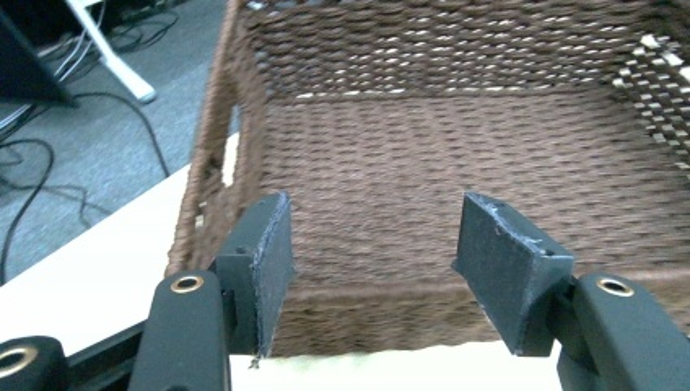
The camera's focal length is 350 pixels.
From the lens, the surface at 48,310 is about 0.273 m away.
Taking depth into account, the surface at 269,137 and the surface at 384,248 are 0.167 m apart.
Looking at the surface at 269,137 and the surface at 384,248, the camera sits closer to the surface at 384,248.
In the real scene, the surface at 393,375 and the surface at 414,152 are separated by 0.197 m, point to point.
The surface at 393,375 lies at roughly 0.234 m from the camera.
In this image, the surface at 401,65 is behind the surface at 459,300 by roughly 0.178 m.
